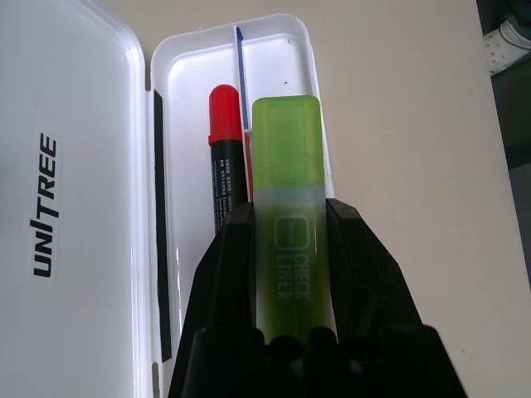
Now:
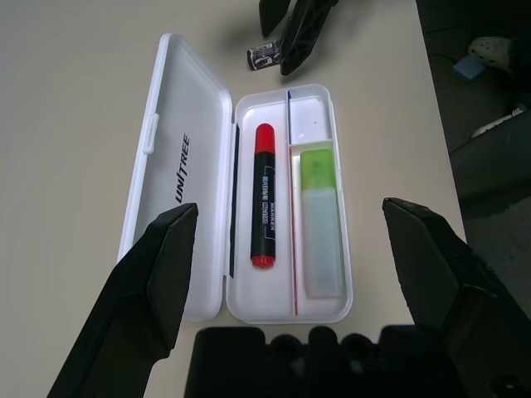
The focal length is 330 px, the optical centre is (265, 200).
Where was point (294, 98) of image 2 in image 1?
[248, 38]
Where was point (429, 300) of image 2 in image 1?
on the gripper
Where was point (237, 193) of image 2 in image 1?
[168, 209]
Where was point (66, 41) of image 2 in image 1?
out of view
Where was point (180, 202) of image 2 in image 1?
[48, 277]
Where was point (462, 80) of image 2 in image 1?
out of view
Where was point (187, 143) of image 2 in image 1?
[51, 153]
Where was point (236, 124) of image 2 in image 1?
[153, 91]
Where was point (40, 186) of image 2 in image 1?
out of view
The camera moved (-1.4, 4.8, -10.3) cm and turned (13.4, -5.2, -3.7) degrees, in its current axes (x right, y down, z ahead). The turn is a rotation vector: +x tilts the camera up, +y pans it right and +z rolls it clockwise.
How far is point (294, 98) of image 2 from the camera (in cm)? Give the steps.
Match in image 1: (248, 38)
Lens distortion: small
With the camera's turn undone = (248, 38) rotated by (-13.4, 5.2, 3.7) degrees = (286, 126)
Disparity in y = 126 − 98 = 28 px
Pixels from centre = 126 − 200 = -74 px
Depth = (focal length × move down − pixels from centre × move ahead) / disparity = (330 × 4.8 − (-74) × (-10.3)) / 28 = (1584 − 762.2) / 28 = 821.8 / 28 = 29.3 cm
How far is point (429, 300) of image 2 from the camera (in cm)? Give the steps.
Match in image 1: it moves with the camera, so can't triangulate
Depth by eye ≈ 9.0 cm
